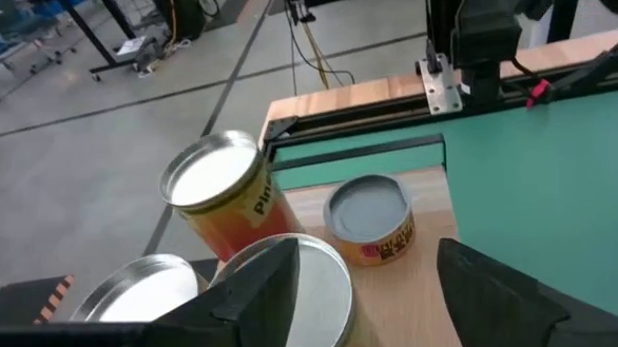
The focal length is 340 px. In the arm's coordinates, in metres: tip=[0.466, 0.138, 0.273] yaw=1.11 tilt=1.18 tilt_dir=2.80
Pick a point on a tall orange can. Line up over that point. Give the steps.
Tall orange can: pixel (225, 200)
Spot straight below the gripper: below the picture
Gap right in the picture ≈ -0.087 m
Gap up in the picture ≈ 0.075 m
Picture right, in the arm's axes = (cos(yaw), sin(yaw)) = (cos(1.11), sin(1.11)) = (0.445, 0.896)
Picture up, in the arm's axes = (-sin(yaw), cos(yaw)) = (-0.896, 0.445)
Move = gap right · picture right + gap up · picture up = -0.087 · (0.445, 0.896) + 0.075 · (-0.896, 0.445) = (-0.106, -0.045) m
New position = tip + move = (0.466, 0.138) + (-0.106, -0.045) = (0.360, 0.093) m
Distance to move = √((-0.106)² + (-0.045)²) = 0.115 m
Lined up before moving (within 0.02 m)? 0.115 ≥ 0.02, so no
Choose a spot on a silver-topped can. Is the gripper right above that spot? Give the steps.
Silver-topped can: pixel (314, 301)
Spot straight below the gripper: below the picture
Gap right in the picture ≈ -0.028 m
Gap up in the picture ≈ 0.003 m
Picture right, in the arm's axes = (cos(yaw), sin(yaw)) = (cos(1.11), sin(1.11)) = (0.445, 0.896)
Picture up, in the arm's axes = (-sin(yaw), cos(yaw)) = (-0.896, 0.445)
Move = gap right · picture right + gap up · picture up = -0.028 · (0.445, 0.896) + 0.003 · (-0.896, 0.445) = (-0.015, -0.024) m
New position = tip + move = (0.466, 0.138) + (-0.015, -0.024) = (0.451, 0.114) m
Distance to move = √((-0.015)² + (-0.024)²) = 0.028 m
Lined up (within 0.02 m)? 0.028 ≥ 0.02, so no
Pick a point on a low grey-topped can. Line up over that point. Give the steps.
Low grey-topped can: pixel (370, 216)
Spot straight below the gripper: below the picture
Gap right in the picture ≈ -0.013 m
Gap up in the picture ≈ 0.100 m
Picture right, in the arm's axes = (cos(yaw), sin(yaw)) = (cos(1.11), sin(1.11)) = (0.445, 0.896)
Picture up, in the arm's axes = (-sin(yaw), cos(yaw)) = (-0.896, 0.445)
Move = gap right · picture right + gap up · picture up = -0.013 · (0.445, 0.896) + 0.100 · (-0.896, 0.445) = (-0.095, 0.033) m
New position = tip + move = (0.466, 0.138) + (-0.095, 0.033) = (0.371, 0.171) m
Distance to move = √((-0.095)² + 0.033²) = 0.101 m
Lined up before moving (within 0.02 m)? 0.101 ≥ 0.02, so no
